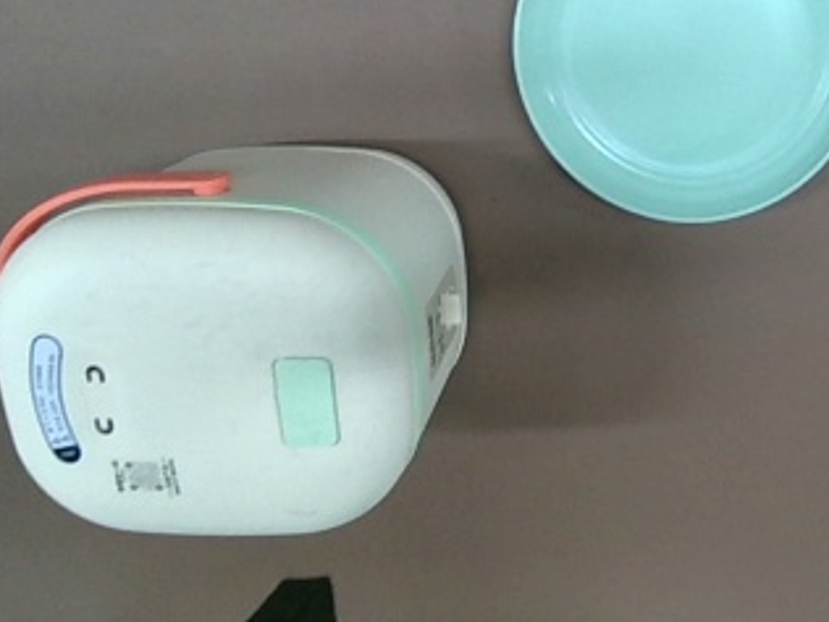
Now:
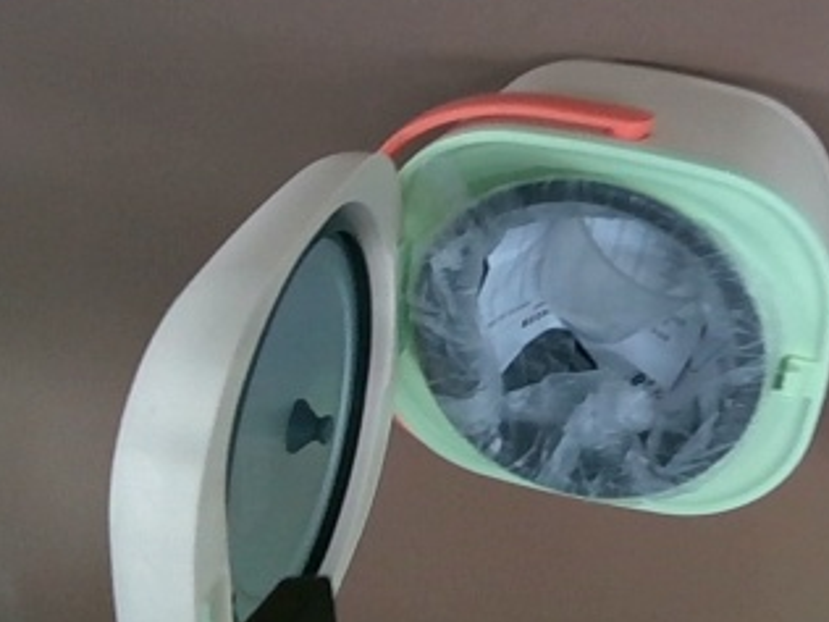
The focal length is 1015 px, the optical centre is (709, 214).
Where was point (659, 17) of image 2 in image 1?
[286, 102]
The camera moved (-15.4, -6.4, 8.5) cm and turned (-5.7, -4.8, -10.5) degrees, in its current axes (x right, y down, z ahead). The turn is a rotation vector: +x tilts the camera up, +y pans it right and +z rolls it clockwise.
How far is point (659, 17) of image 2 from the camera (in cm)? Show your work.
In image 1: (286, 102)
Lens distortion: small
With the camera's turn undone = (286, 102) rotated by (5.7, 4.8, 10.5) degrees = (411, -64)
Parallax in x = 411 − 659 = -248 px
Pixels from centre = 411 − 709 = -298 px
Depth = (focal length × move right − pixels from centre × move ahead) / parallax = (1015 × (-15.4) − (-298) × 8.5) / (-248) = (-15631 − (-2533)) / (-248) = -13098 / (-248) = 52.8 cm
